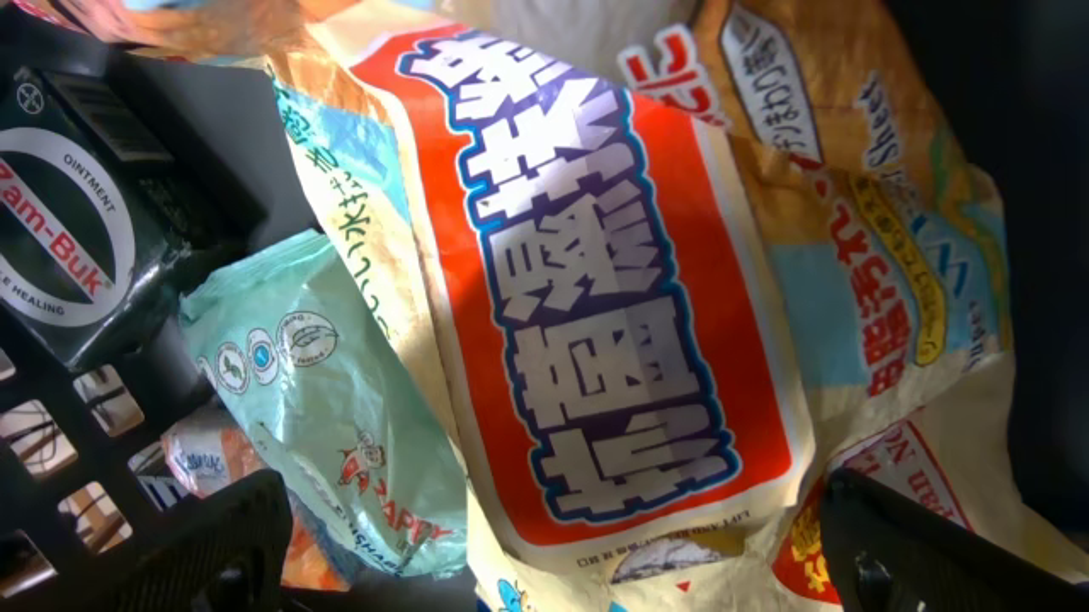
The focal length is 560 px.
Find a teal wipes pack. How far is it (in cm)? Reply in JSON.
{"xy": [293, 354], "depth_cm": 13.9}
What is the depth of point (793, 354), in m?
0.072
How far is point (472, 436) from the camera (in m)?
0.085
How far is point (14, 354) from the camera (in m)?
0.180
